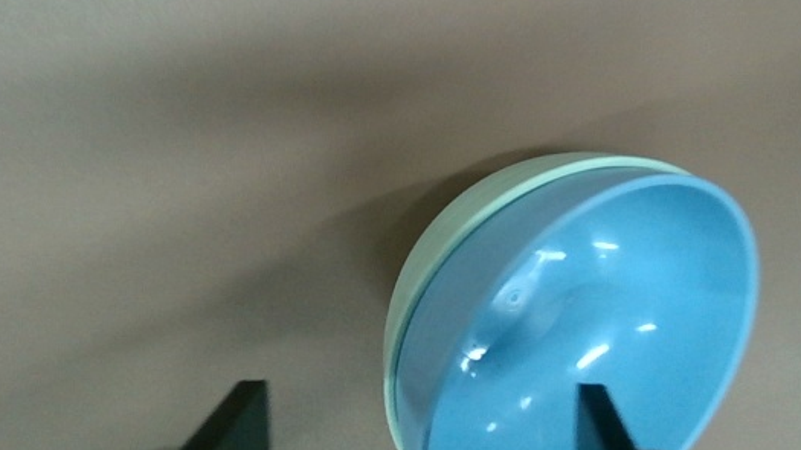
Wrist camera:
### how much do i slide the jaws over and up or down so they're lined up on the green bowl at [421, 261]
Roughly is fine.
left by 0 centimetres; up by 3 centimetres

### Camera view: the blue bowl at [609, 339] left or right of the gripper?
right

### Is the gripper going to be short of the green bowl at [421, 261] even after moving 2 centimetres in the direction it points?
yes

